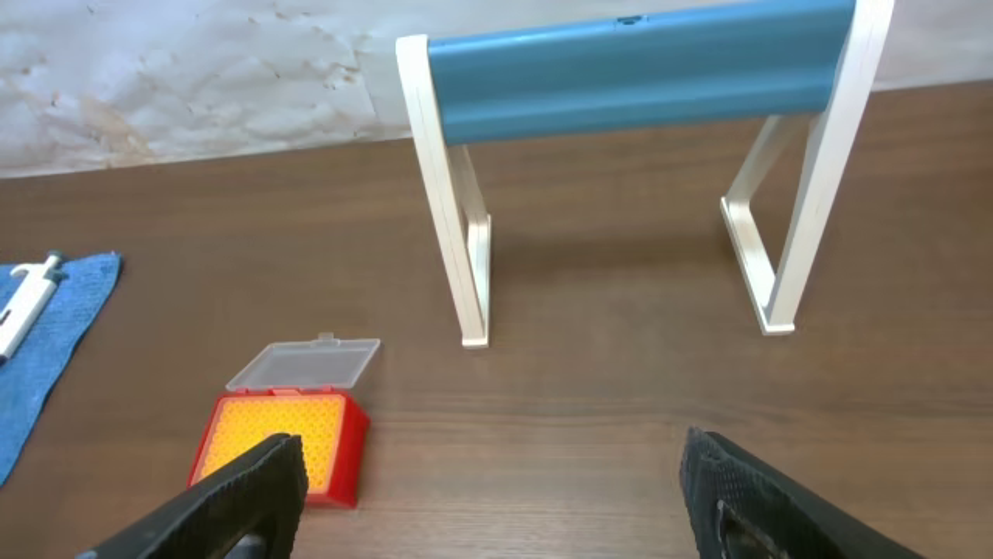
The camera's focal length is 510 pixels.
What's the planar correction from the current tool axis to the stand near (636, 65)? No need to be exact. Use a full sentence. To center the stand near (636, 65) on the tool axis, the gripper moves 87 millimetres to the right and 42 millimetres up.
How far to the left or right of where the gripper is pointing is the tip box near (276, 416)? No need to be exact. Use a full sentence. Taken left-right from the claw, the tip box near (276, 416) is located 189 millimetres to the left.
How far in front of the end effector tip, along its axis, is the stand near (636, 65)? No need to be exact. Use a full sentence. The gripper's remaining advance to be level with the stand near (636, 65) is 281 millimetres.
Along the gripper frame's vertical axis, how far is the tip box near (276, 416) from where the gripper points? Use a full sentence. For the arm to point straight at the tip box near (276, 416), its up/down shift in gripper coordinates is 231 millimetres down.
